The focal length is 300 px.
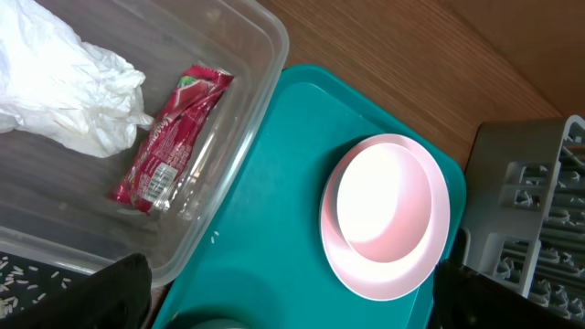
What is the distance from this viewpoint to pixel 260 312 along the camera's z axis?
292 mm

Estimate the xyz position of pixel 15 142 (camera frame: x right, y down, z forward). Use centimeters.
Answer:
(-20.5, -1.7, 21.7)

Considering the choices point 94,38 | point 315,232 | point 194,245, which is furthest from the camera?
point 315,232

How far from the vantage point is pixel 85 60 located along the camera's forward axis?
0.666 ft

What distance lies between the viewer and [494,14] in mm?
399

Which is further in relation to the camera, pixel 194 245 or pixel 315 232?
pixel 315 232

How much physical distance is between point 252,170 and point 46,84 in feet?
0.55

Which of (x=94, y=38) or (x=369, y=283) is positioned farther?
(x=369, y=283)

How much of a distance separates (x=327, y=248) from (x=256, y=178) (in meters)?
0.10

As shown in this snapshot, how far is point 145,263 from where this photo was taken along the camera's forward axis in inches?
3.69

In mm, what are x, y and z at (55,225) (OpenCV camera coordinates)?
(-183, 46, 225)

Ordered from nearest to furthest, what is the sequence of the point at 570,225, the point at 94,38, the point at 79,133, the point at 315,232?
the point at 79,133 < the point at 94,38 < the point at 315,232 < the point at 570,225

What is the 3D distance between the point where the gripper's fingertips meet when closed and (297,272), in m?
0.23

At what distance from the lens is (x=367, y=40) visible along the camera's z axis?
354 mm

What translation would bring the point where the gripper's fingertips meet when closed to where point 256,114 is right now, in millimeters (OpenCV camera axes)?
(-23, -66, 95)

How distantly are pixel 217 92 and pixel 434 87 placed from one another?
29.5 cm

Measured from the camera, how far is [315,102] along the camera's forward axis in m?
0.32

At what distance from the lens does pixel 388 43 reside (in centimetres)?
36.7

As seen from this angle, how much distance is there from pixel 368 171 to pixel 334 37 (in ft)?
0.51

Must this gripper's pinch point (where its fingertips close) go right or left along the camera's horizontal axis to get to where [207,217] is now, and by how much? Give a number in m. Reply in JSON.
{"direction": "left", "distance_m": 0.051}

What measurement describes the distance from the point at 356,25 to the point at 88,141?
0.982ft

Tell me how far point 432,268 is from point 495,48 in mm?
349

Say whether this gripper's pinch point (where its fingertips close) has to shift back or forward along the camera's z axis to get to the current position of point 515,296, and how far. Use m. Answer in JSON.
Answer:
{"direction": "back", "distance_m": 0.028}

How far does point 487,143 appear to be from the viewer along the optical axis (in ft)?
1.35

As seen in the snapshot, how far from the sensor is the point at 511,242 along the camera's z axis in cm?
33.8

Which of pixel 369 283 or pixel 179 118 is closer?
pixel 179 118

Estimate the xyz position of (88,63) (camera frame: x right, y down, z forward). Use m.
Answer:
(-0.143, -0.071, 0.204)
